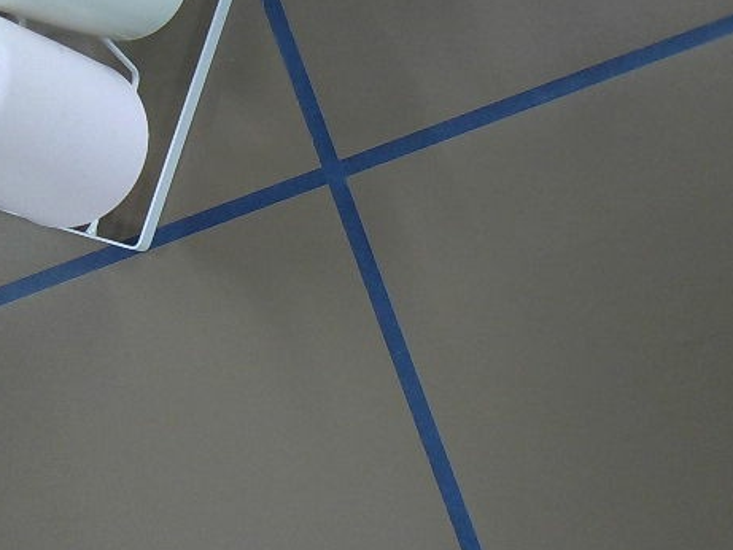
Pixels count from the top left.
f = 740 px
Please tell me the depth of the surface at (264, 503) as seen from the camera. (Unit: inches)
15.6 in
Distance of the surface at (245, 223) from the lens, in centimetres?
40.7 cm
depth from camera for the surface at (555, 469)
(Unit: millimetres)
386 mm
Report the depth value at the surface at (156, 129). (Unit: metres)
0.413 m
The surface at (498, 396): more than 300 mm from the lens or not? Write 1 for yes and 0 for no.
1
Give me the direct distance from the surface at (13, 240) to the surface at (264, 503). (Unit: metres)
0.200 m
